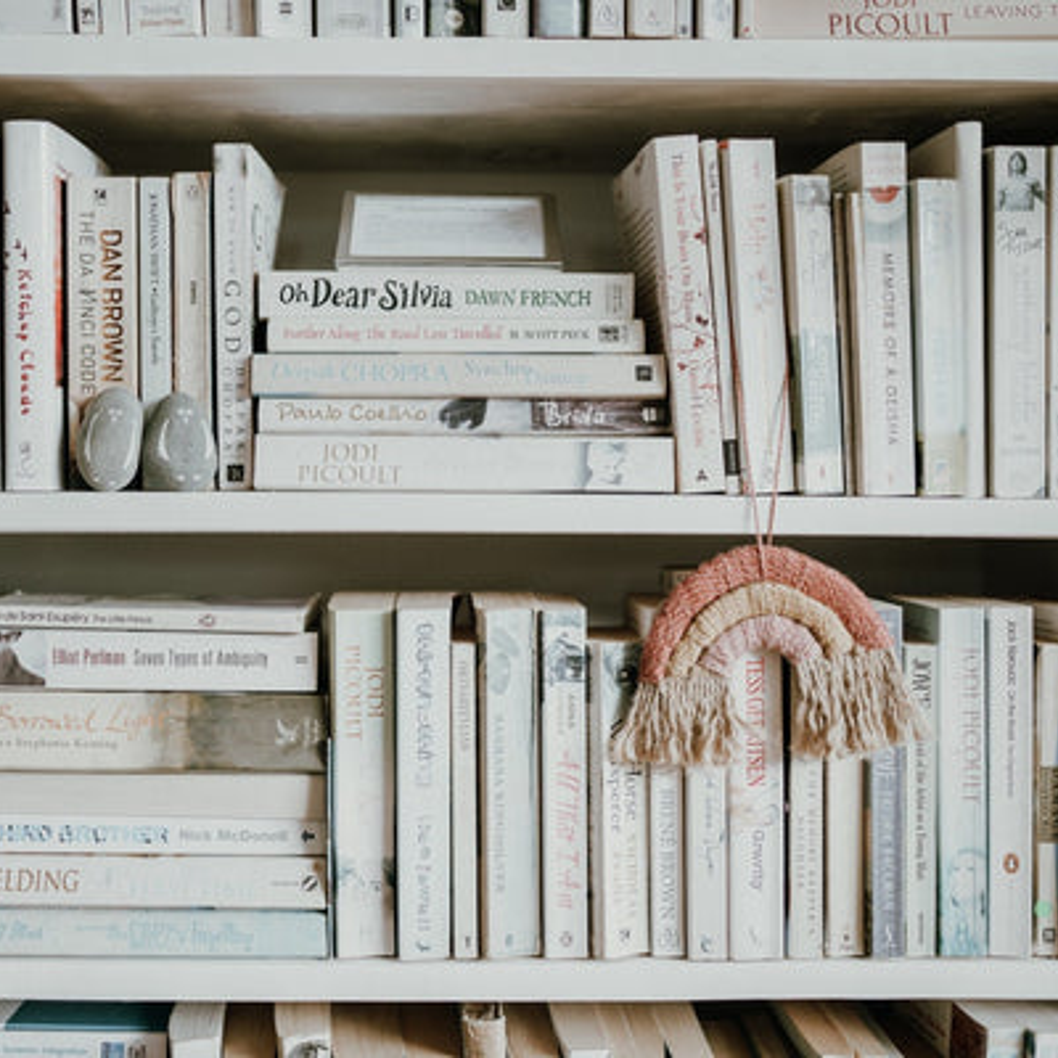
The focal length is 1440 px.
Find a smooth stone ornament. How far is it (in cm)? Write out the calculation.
Pixel: (109, 440)
Edge pixels: (104, 490), (117, 387)
Apparent size = sqrt((117 - 104)**2 + (490 - 387)**2) = 104 px
Real size ~ 4.9 cm
Depth = focal length * real size / apparent size = 1440 * 4.9 / 104 = 67.8 cm
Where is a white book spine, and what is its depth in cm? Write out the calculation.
Pixel: (458, 461)
Edge pixels: (257, 461), (670, 466)
Apparent size = sqrt((670 - 257)**2 + (466 - 461)**2) = 413 px
Real size ~ 19.8 cm
Depth = focal length * real size / apparent size = 1440 * 19.8 / 413 = 69.0 cm
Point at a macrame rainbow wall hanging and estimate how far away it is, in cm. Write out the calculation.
Pixel: (765, 622)
Edge pixels: (638, 675), (895, 651)
Apparent size = sqrt((895 - 638)**2 + (675 - 651)**2) = 258 px
Real size ~ 12.2 cm
Depth = focal length * real size / apparent size = 1440 * 12.2 / 258 = 68.1 cm
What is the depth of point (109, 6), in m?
0.683
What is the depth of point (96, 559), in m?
0.862
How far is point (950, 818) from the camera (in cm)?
69.7
